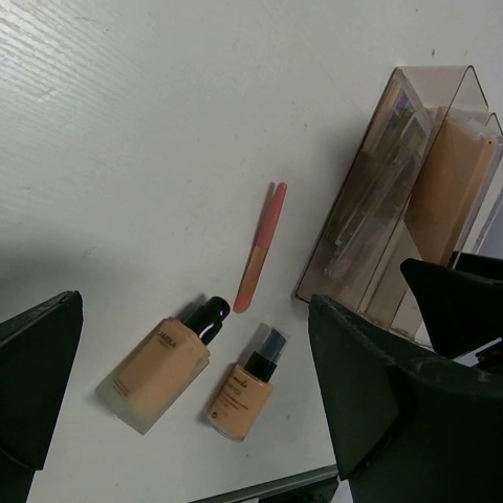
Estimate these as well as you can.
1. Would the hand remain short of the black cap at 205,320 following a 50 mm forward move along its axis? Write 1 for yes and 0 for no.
1
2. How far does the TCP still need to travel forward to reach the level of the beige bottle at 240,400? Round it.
Along the tool axis, the beige bottle at 240,400 sits beyond the tool tip by 4 cm.
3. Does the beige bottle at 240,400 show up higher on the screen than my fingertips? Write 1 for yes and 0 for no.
0.
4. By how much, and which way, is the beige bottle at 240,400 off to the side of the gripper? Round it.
In the left-right direction, the beige bottle at 240,400 is displaced from the claw by 3 cm to the right.
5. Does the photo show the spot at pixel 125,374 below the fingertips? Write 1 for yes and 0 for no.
1.
